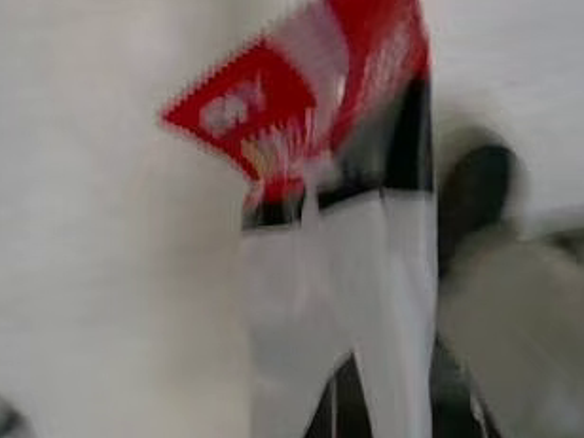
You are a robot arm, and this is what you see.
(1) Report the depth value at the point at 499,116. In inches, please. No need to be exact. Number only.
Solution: 23
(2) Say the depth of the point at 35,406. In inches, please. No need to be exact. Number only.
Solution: 26
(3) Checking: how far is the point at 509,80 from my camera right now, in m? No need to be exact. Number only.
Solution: 0.59
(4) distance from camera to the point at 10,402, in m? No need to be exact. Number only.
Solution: 0.66
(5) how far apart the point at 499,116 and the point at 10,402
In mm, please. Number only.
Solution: 461
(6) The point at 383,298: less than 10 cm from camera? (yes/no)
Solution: Yes
